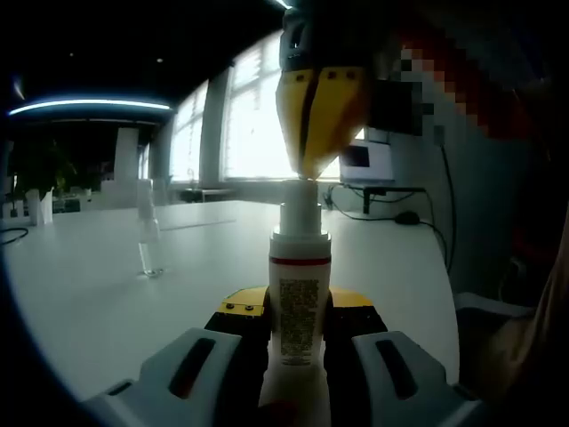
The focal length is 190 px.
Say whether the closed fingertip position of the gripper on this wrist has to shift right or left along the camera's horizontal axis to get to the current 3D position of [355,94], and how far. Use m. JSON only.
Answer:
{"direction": "right", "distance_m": 0.037}

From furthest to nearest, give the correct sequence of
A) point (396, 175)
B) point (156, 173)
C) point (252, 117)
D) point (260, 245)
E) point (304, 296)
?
1. point (156, 173)
2. point (252, 117)
3. point (396, 175)
4. point (260, 245)
5. point (304, 296)

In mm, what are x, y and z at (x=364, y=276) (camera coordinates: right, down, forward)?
(91, 87, 213)

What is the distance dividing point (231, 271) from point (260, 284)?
0.050 m

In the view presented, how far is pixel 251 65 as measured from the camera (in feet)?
6.748

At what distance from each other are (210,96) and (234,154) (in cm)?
139.1

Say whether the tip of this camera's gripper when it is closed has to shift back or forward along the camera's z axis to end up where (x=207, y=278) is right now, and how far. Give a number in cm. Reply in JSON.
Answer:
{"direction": "forward", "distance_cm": 7.5}

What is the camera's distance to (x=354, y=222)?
22.82 inches

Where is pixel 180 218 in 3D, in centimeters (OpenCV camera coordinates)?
(-40.6, 4.1, 60.0)

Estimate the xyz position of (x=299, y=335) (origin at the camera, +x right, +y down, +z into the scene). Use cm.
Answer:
(0.4, 6.6, 8.1)

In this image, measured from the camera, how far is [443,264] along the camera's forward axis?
0.696 feet

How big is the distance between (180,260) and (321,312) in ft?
0.804

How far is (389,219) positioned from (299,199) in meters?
0.682

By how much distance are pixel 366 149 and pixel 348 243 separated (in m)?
0.768

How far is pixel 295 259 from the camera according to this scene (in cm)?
7.8

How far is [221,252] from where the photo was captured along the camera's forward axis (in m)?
0.296

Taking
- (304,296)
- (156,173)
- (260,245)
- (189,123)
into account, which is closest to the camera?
(304,296)

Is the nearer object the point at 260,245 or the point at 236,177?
the point at 260,245

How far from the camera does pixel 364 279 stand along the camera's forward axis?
20.3cm

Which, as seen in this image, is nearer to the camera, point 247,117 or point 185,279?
point 185,279

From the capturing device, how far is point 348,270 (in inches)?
9.15

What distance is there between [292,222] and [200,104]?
362.7cm

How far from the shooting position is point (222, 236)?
39.9 centimetres

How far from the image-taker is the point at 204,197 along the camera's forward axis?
1.570 m

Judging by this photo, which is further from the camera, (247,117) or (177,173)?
(177,173)

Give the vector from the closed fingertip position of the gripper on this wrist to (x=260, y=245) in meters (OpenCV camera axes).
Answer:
(-0.056, 0.022, 0.219)

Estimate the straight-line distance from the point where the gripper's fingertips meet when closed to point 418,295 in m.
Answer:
0.147
